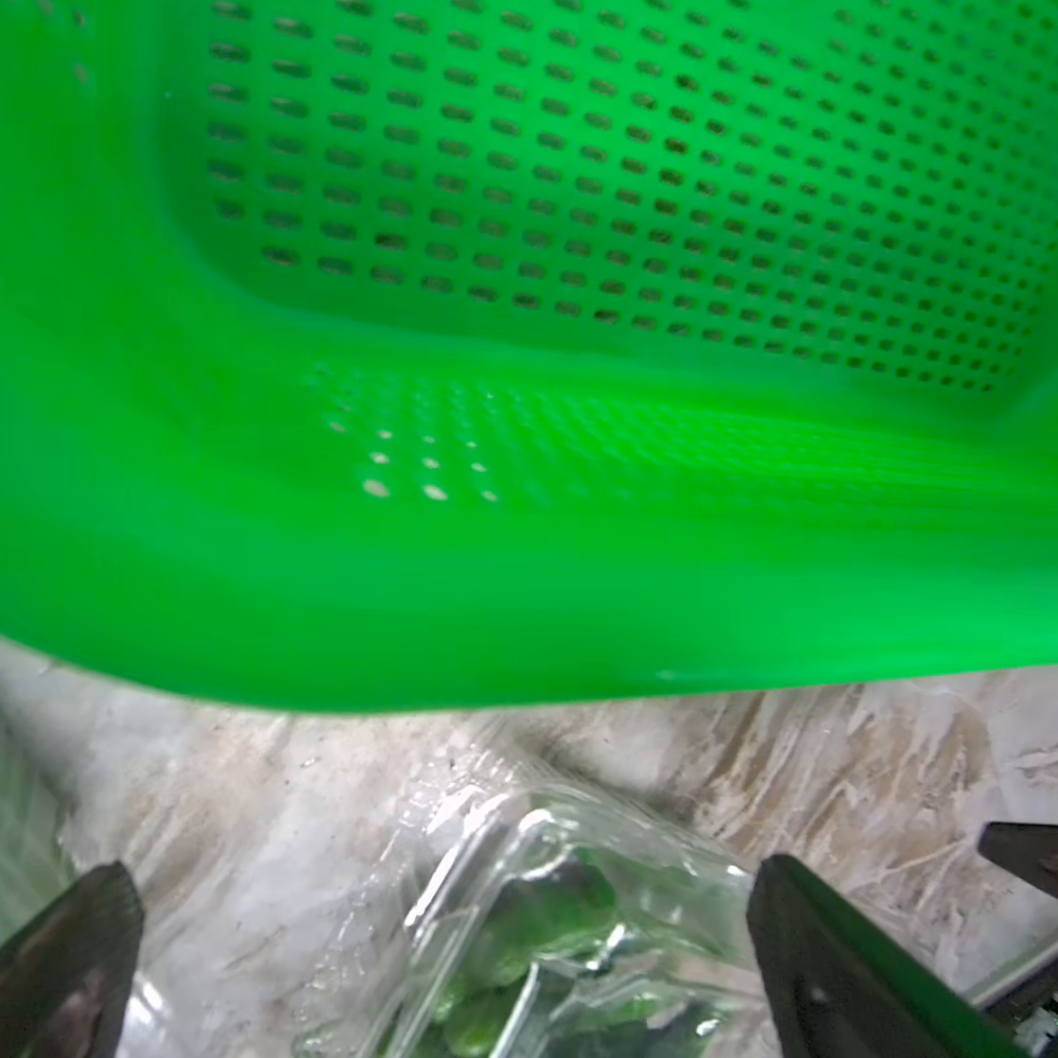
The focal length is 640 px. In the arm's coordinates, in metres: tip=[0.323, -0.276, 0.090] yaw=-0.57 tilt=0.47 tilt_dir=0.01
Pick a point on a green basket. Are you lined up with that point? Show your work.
Green basket: at (354, 326)
Where the gripper would land: (335, 677)
Gap right in the picture ≈ 0.007 m
Gap up in the picture ≈ 0.080 m
Picture right, in the arm's axes = (cos(yaw), sin(yaw)) = (cos(-0.57), sin(-0.57)) = (0.842, -0.540)
Picture up, in the arm's axes = (-sin(yaw), cos(yaw)) = (0.540, 0.842)
Move = gap right × picture right + gap up × picture up = 0.007 × (0.842, -0.540) + 0.080 × (0.540, 0.842) = (0.049, 0.064) m
Goal = tip + move = (0.323, -0.276) + (0.049, 0.064) = (0.372, -0.212) m
Distance to move = √(0.049² + 0.064²) = 0.081 m
Lined up (within 0.02 m)? 0.081 ≥ 0.02, so no
